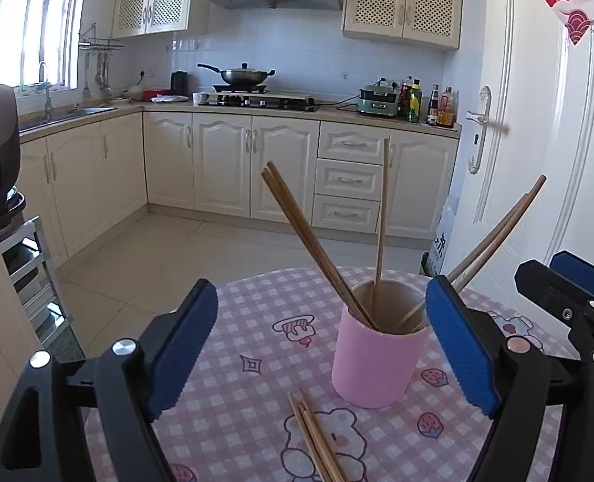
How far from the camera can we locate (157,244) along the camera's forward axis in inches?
72.51

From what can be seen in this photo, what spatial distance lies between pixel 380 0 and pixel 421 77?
63.5cm

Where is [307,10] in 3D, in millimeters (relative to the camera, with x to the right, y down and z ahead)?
(46, -1598, 1849)

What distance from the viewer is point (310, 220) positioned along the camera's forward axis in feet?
6.652

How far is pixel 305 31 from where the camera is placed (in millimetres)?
1926

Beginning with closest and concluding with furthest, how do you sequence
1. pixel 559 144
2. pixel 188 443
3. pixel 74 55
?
pixel 188 443 → pixel 559 144 → pixel 74 55

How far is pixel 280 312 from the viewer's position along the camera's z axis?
0.409 meters

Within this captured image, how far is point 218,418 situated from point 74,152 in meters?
1.647

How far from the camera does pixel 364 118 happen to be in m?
1.720

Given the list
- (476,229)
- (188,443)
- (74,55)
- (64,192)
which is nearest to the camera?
(188,443)

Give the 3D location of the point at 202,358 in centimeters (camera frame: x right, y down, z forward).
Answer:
(-10.3, 13.1, 33.0)

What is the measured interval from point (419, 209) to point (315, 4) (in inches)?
59.09

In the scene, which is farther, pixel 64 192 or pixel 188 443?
pixel 64 192

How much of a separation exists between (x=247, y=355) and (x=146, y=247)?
5.534 feet

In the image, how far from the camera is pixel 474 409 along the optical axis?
267 millimetres

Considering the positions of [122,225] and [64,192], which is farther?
[122,225]

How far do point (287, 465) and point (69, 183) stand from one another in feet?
5.557

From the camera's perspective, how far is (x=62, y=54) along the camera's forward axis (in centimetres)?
154.8

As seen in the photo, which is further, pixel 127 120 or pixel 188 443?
pixel 127 120

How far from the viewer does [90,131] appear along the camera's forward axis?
4.708 feet

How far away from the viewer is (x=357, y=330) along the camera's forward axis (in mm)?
248

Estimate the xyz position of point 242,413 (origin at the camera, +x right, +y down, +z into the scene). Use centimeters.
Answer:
(-5.3, 16.5, 27.5)

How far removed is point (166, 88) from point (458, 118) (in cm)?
219.2
